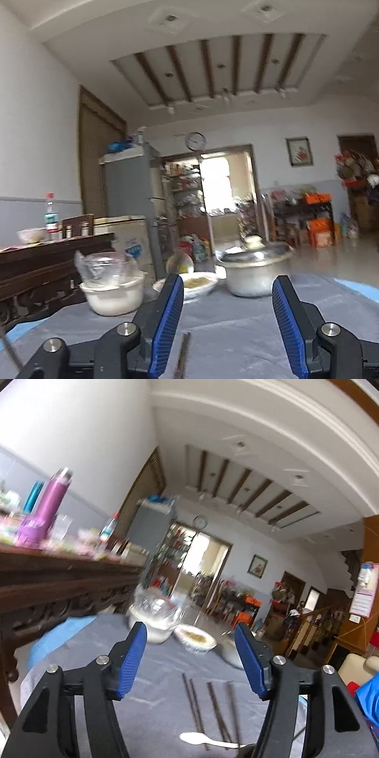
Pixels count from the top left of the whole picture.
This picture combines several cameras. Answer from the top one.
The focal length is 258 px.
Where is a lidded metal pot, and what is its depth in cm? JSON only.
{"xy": [254, 272], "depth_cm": 61.1}
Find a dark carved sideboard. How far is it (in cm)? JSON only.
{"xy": [12, 276], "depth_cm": 47.1}
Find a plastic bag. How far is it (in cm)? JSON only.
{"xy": [102, 267], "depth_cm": 58.3}
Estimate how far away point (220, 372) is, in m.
0.321
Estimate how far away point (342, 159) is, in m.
4.884
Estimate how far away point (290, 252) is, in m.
0.635
